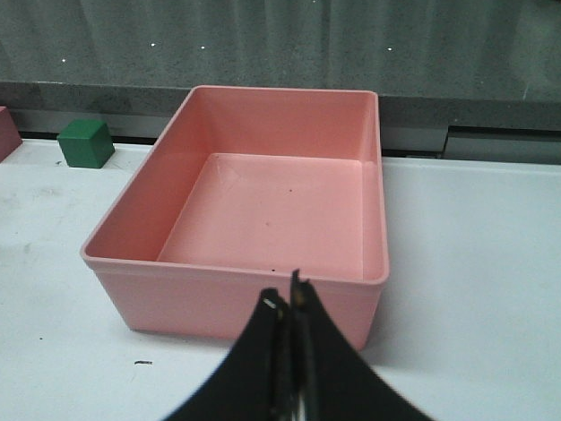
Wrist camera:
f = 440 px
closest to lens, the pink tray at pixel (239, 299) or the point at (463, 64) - The pink tray at pixel (239, 299)
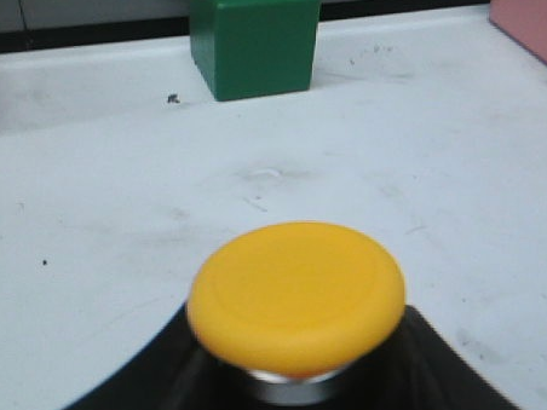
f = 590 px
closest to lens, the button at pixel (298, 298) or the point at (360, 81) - The button at pixel (298, 298)
